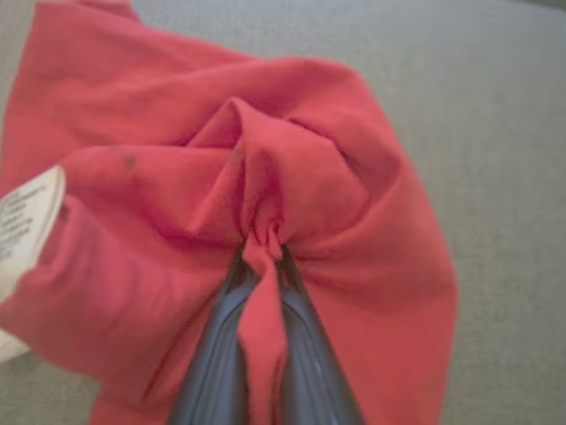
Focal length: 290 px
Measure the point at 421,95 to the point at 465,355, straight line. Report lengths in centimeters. Approximately 15.2 centimeters.
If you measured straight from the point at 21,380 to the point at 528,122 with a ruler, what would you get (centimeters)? Approximately 31.7 centimeters.
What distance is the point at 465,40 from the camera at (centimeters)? Approximately 22.7 centimeters.
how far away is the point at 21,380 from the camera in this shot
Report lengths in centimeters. Approximately 11.2 centimeters.
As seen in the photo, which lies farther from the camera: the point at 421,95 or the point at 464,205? The point at 421,95.
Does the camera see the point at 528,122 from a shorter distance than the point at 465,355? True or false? False.
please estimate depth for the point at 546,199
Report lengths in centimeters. Approximately 17.1 centimeters.
